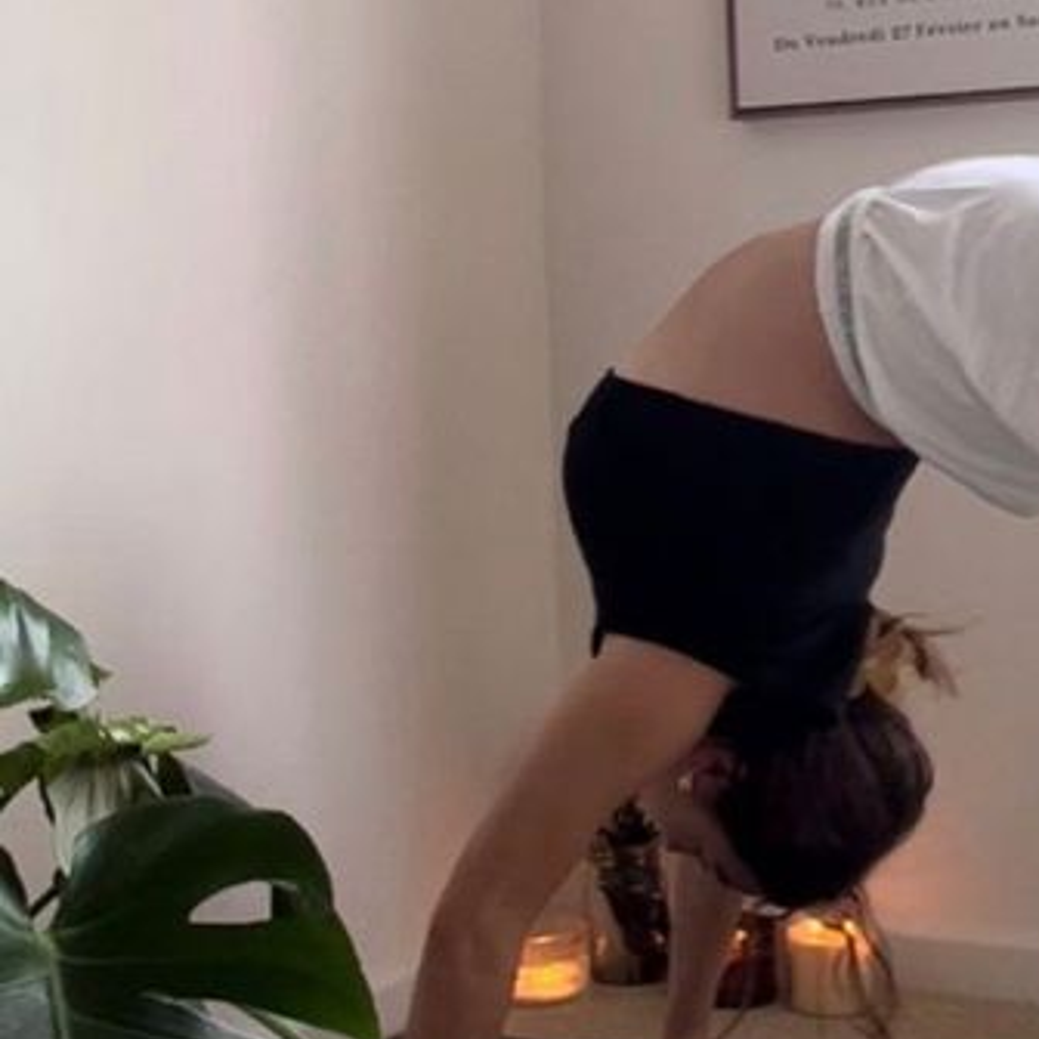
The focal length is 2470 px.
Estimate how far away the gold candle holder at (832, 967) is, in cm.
167.3
